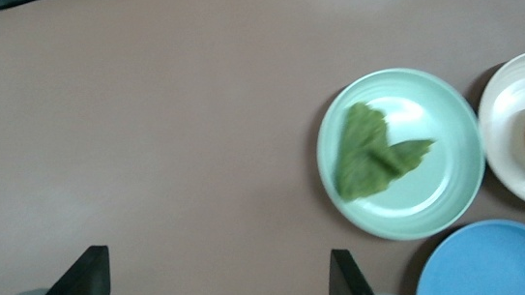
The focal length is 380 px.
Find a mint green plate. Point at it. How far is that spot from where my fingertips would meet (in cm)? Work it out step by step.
Where the fingertips would meet: at (220, 266), depth: about 16.4 cm
Mint green plate: at (422, 106), depth: about 45.9 cm
Ahead = object depth - fingertip depth = 45.9 - 16.4 = 29.5 cm
Right of the fingertips: about 23.0 cm
Down from the fingertips: about -8.5 cm
Distance = sqrt(ahead^2 + right^2 + down^2) = sqrt(29.5^2 + 23.0^2 + (-8.5)^2) = 38.4 cm
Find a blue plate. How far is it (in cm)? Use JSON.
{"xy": [488, 271], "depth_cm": 43.8}
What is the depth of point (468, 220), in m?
0.45
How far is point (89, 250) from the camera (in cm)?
14.5
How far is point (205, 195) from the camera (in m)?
0.44
